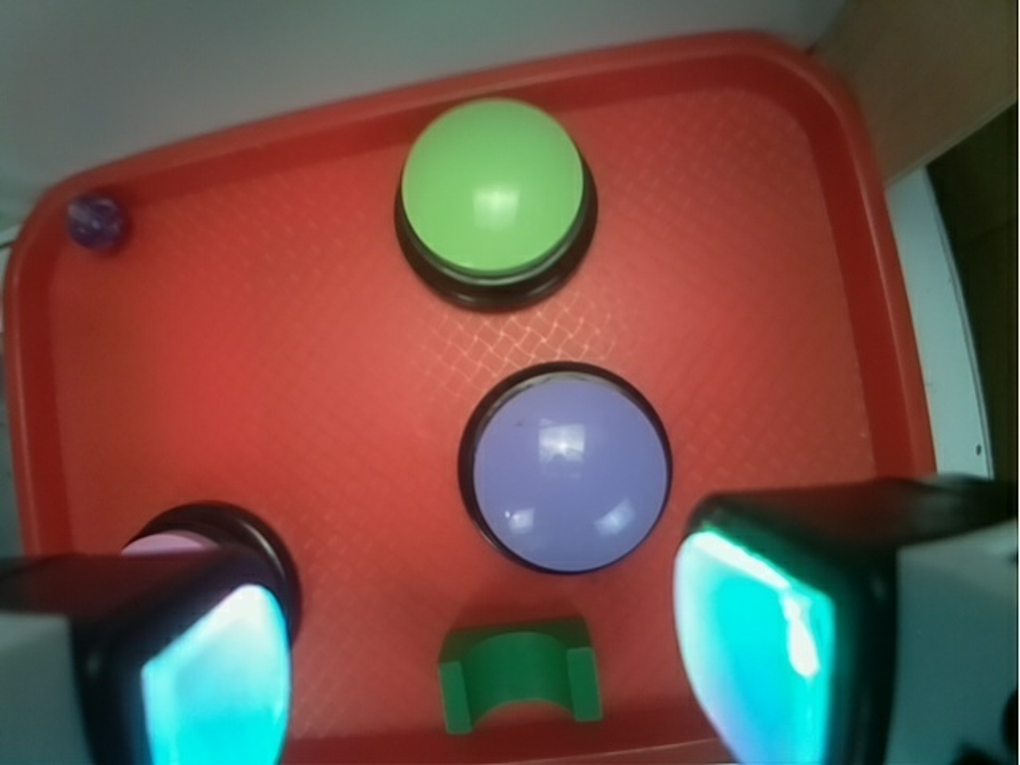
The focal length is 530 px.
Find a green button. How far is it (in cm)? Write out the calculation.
Location: (494, 174)
Edges: (402, 188), (582, 188)
Size in the image = 582 - 402 = 180 px
True size ≈ 7.0 cm
Distance from the camera = focal length × true size / size in the image = 530 × 7.0 / 180 = 20.6 cm
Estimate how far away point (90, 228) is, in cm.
23.6
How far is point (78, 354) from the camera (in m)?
0.251
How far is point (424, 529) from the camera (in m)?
0.231
